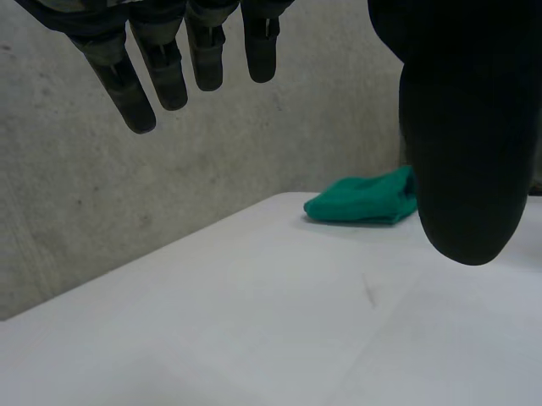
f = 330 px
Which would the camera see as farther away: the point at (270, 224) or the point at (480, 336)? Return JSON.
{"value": "point at (270, 224)"}

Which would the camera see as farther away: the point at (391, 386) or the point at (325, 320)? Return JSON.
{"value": "point at (325, 320)"}

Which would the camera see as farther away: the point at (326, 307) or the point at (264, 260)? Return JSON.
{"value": "point at (264, 260)"}

